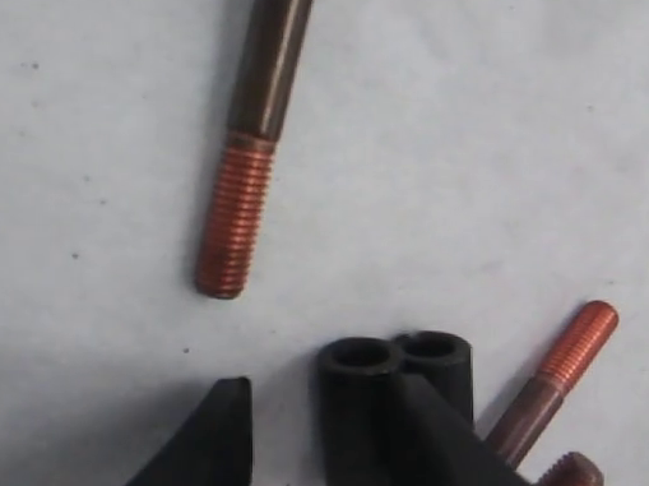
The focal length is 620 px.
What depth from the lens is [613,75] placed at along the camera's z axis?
0.163m

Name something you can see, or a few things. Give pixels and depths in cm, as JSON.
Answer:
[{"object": "copper bolt", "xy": [254, 152], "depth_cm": 10.9}]

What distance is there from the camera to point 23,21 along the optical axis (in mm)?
96

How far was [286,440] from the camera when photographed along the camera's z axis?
13.3 centimetres

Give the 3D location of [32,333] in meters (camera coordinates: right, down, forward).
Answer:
(-0.049, 0.015, 0.105)

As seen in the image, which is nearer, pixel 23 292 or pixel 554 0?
pixel 23 292

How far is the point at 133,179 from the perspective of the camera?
0.356ft

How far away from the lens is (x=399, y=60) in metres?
0.131

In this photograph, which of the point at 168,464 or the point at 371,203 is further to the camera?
the point at 371,203

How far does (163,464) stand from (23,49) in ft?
0.217

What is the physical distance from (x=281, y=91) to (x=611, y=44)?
10.0 cm

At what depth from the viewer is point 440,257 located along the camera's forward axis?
0.477 feet

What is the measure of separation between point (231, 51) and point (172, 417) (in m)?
0.069

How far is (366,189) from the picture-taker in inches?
5.21

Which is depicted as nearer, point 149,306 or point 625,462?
point 149,306

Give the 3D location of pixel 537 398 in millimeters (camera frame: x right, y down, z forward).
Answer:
(54, 39, 159)

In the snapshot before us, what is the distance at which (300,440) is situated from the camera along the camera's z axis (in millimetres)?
135

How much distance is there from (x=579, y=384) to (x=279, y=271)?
10.3cm
